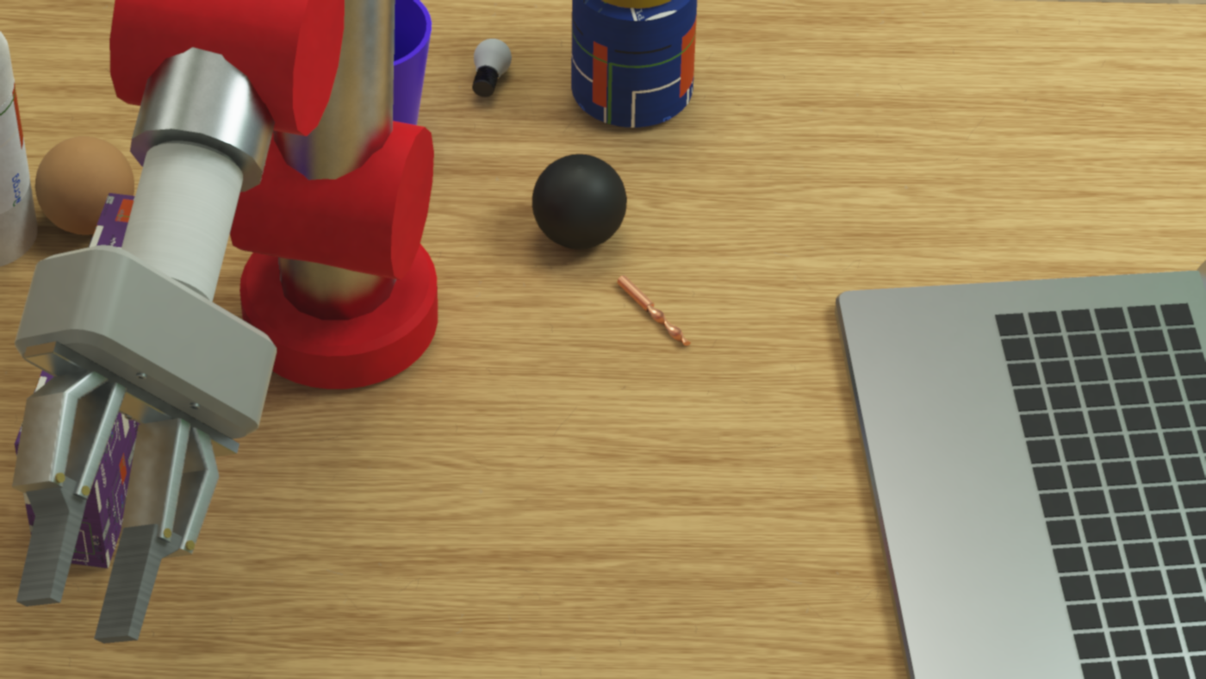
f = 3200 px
Depth reading at the ball at (579, 202)? 1.81 m
Depth reading at point (950, 578)? 1.68 m
Depth reading at the laptop at (1038, 471)? 1.73 m
Depth reading at point (1154, 569)? 1.68 m
Depth reading at point (902, 585)? 1.67 m
Depth reading at point (452, 613)? 1.67 m
In three-dimensional space, how far apart are point (1154, 569) and the ball at (579, 202)? 0.39 m
Looking at this photo, what's the depth of point (95, 165)? 1.82 m
